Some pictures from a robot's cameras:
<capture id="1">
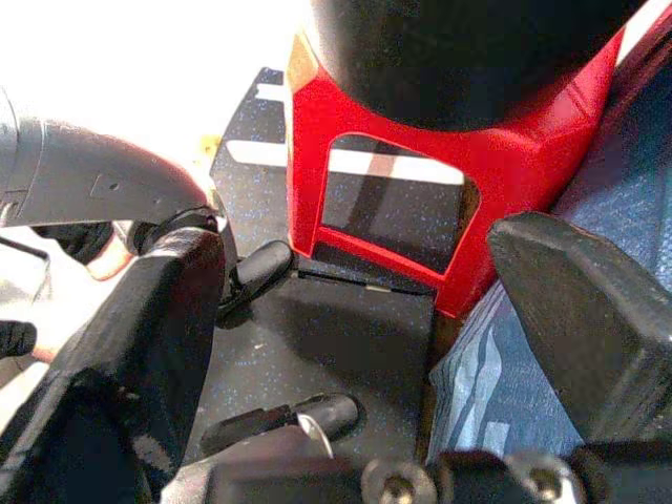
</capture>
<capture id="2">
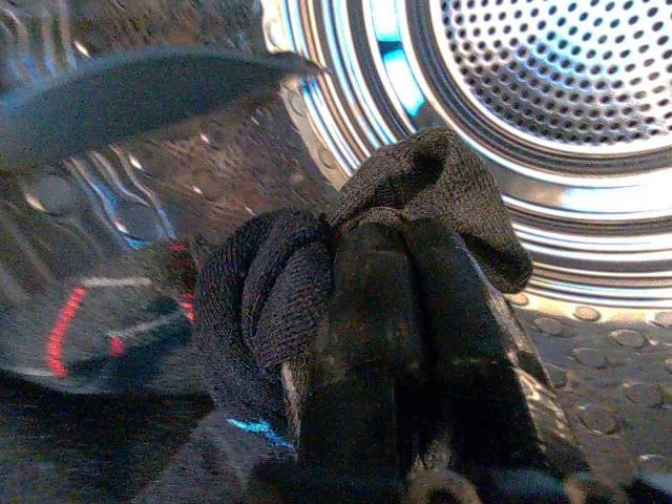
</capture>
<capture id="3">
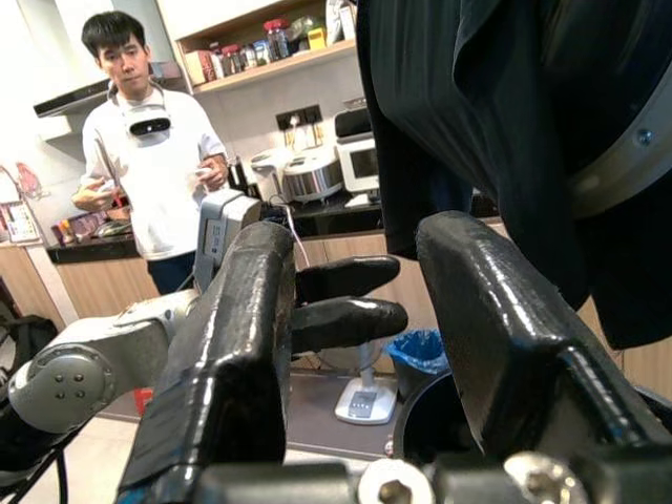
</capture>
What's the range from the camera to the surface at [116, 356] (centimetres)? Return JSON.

{"value_cm": 26.8}

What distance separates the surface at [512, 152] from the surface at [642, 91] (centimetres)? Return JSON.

{"value_cm": 7.7}

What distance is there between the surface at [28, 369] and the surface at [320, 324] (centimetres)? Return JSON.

{"value_cm": 19.8}

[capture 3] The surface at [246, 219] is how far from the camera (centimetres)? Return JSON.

{"value_cm": 24.0}

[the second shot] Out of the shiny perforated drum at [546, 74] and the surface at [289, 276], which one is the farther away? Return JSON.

{"value": "shiny perforated drum at [546, 74]"}

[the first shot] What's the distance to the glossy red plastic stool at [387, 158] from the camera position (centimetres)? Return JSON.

{"value_cm": 78.3}

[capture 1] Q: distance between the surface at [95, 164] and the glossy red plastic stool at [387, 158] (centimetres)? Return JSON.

{"value_cm": 58.5}

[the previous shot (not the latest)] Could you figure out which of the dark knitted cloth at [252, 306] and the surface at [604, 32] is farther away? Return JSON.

{"value": "surface at [604, 32]"}

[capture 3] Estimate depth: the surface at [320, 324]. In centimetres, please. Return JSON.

{"value_cm": 22.2}

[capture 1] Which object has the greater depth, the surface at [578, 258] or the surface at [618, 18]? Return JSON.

{"value": "surface at [618, 18]"}

